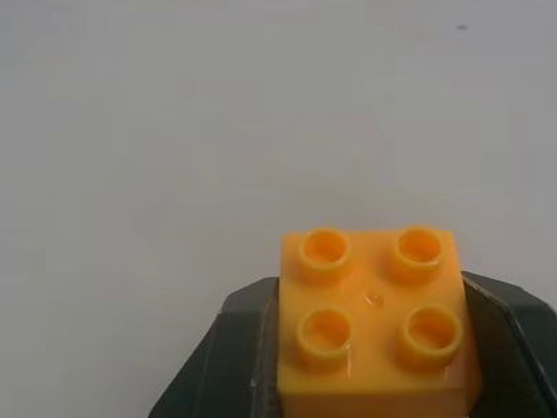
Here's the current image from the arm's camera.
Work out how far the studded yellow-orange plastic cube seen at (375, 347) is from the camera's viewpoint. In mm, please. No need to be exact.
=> 81mm
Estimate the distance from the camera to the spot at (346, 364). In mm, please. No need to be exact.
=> 79mm
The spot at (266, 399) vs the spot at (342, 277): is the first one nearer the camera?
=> yes
